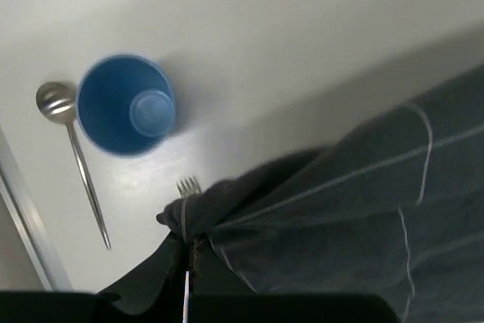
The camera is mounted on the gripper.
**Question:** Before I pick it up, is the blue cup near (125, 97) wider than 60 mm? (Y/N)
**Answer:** Y

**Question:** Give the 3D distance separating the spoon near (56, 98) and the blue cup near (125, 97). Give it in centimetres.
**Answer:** 9.6 cm

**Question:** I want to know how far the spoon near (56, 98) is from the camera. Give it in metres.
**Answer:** 0.428 m

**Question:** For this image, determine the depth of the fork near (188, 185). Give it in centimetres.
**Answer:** 45.0 cm

